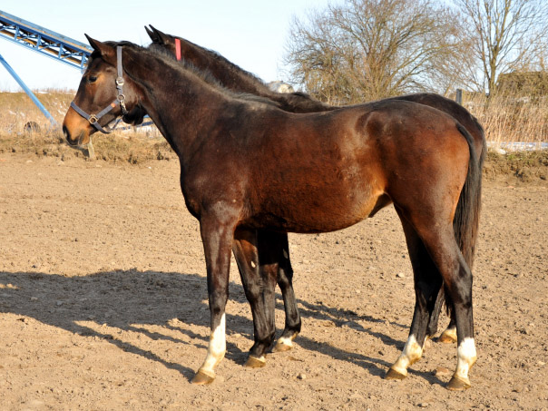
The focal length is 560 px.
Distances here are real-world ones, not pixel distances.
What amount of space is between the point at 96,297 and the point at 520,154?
415 inches

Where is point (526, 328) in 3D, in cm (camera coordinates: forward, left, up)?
(487, -220, -107)

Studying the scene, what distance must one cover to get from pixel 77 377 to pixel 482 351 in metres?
3.07

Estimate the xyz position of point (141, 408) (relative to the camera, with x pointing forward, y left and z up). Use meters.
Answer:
(3.44, 0.82, -1.25)

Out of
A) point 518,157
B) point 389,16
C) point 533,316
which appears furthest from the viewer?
point 389,16

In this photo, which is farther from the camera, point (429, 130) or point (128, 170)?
point (128, 170)

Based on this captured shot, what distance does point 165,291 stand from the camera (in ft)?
20.6

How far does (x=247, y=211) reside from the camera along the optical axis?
4067mm

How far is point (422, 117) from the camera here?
12.3 feet

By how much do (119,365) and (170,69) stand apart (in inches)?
89.8

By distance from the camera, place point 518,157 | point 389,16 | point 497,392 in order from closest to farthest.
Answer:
point 497,392 < point 518,157 < point 389,16

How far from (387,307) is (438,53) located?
14.1m

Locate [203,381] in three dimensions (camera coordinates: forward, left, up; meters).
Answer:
(3.86, 0.49, -1.22)

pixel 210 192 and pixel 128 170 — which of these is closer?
pixel 210 192

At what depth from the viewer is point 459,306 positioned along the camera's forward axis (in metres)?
3.72

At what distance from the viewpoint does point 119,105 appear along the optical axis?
14.2ft

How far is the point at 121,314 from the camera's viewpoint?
5506 mm

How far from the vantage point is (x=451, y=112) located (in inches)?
194

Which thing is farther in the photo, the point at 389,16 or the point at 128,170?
the point at 389,16

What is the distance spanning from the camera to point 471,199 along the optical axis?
12.9 ft

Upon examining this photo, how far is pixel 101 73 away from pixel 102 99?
19 cm

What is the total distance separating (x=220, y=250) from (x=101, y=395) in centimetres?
123

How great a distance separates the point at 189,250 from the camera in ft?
26.0
